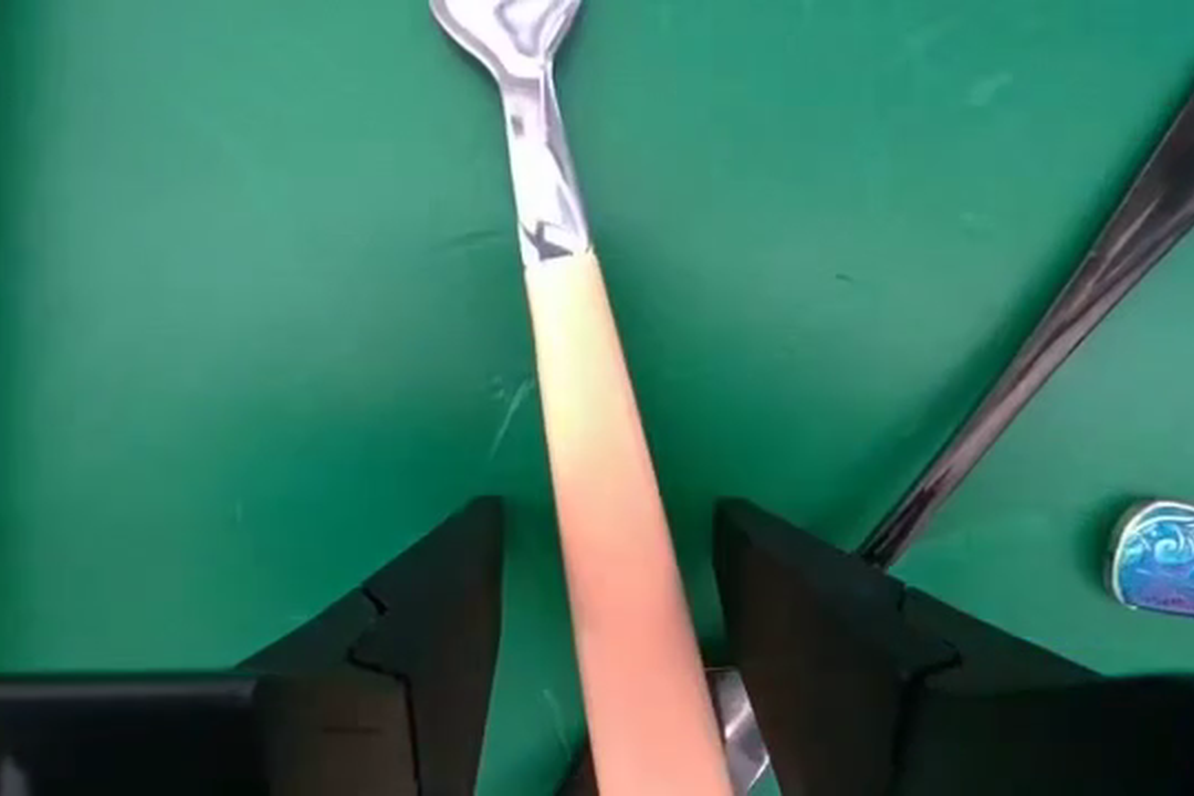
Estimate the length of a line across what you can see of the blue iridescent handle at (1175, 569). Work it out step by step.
Real size ≈ 1.8 cm
Endpoints: (1171, 616), (1182, 502)
Size in pixels = √((1182 - 1171)² + (616 - 502)²) = 115 px
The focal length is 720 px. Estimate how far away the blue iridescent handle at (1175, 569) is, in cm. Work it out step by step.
Distance = focal length · real size / size in pixels = 720 · 1.8 / 115 = 11.3 cm
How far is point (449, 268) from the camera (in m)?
0.108
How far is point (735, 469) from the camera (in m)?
0.110
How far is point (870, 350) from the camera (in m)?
0.108
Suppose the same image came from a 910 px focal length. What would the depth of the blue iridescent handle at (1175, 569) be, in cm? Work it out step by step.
Distance = focal length · real size / size in pixels = 910 · 1.8 / 115 = 14.2 cm
